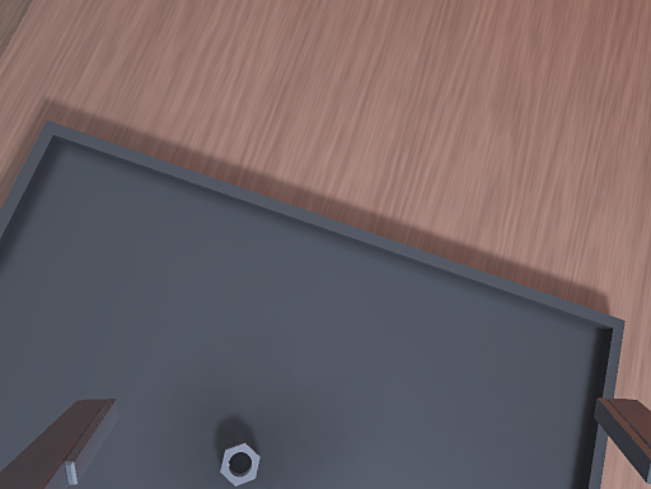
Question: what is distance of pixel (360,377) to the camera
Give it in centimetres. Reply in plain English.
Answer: The scene depth at pixel (360,377) is 26.5 cm.

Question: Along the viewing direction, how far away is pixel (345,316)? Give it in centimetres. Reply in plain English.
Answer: From the lens, pixel (345,316) is about 27.1 cm away.

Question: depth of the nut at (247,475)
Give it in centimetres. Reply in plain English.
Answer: The nut at (247,475) has a depth from the camera of 23.9 cm.

